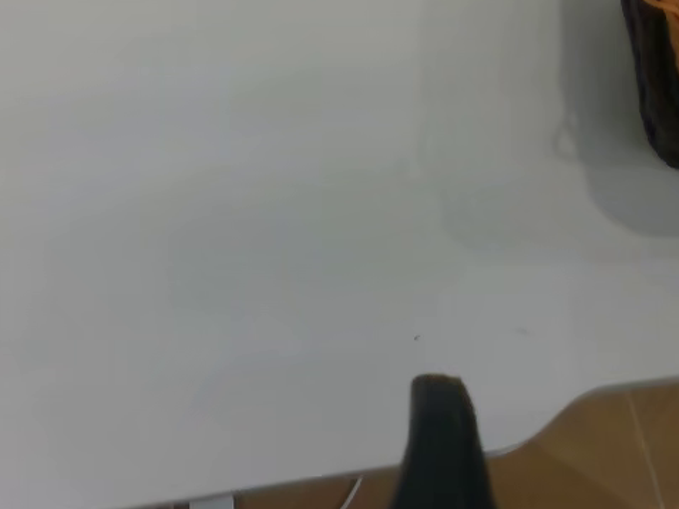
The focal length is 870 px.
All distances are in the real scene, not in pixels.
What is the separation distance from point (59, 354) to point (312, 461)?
0.518 ft

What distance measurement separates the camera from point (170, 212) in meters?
0.530

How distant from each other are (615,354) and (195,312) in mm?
238

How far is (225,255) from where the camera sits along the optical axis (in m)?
0.518

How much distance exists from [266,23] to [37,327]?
0.243 m

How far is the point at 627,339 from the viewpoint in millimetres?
489

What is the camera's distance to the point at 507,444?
471mm

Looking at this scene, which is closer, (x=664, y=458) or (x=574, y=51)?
(x=574, y=51)

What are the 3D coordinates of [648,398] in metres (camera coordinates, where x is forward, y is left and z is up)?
(1.362, -0.475, -0.223)

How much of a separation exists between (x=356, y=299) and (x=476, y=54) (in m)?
0.182

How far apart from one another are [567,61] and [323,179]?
17.4cm

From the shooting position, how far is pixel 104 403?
48.9 cm

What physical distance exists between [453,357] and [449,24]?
223mm

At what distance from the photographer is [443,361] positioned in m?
0.489

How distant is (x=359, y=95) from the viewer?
55.3cm

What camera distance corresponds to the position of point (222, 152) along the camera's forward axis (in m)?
0.543

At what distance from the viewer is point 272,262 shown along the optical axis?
516mm

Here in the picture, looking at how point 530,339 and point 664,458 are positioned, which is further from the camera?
point 664,458

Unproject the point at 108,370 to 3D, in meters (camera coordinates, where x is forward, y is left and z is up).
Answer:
(0.496, 0.131, -0.066)

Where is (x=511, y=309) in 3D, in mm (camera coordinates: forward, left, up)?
(499, -98, -31)
